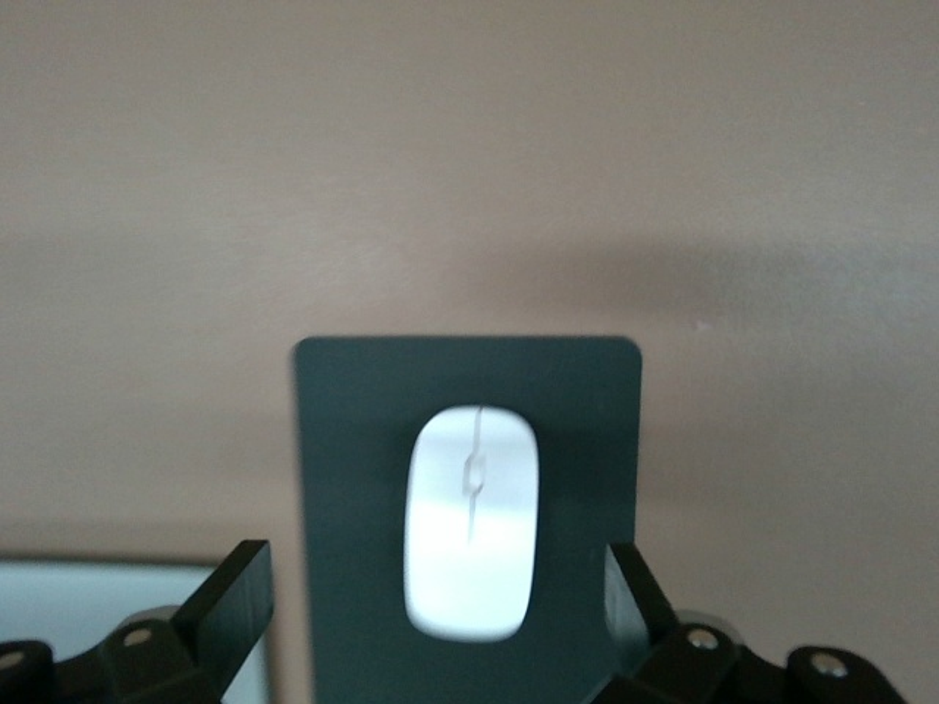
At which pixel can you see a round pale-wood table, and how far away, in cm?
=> Not found.
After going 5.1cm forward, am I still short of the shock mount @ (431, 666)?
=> Not found.
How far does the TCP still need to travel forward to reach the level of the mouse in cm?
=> 9.3
